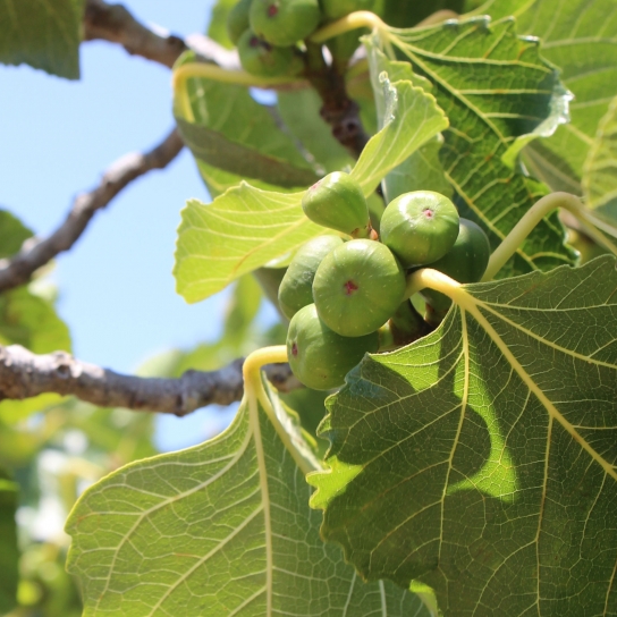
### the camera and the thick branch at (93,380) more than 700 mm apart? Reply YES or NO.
NO.

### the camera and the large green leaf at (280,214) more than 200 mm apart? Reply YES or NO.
YES.

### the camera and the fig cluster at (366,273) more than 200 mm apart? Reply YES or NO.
YES.

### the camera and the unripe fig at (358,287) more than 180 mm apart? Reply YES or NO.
YES.

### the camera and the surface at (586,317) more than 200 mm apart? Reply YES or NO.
YES.

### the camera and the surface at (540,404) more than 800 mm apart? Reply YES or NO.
NO.

